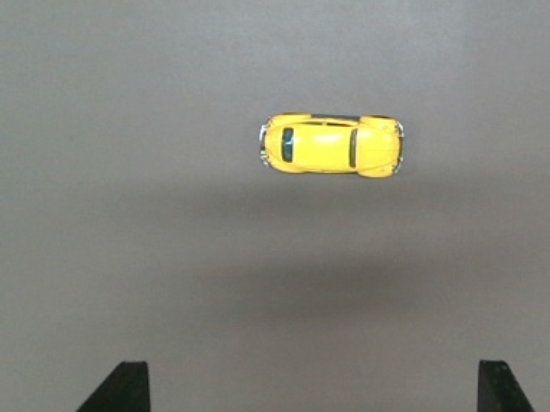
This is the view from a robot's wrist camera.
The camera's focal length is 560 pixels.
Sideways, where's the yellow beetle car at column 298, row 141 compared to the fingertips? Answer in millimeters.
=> 28 to the left
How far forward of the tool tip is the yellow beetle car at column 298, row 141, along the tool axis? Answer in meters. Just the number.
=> 0.256
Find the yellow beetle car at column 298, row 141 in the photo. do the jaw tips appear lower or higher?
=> lower
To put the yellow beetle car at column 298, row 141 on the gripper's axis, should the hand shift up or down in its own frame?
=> up
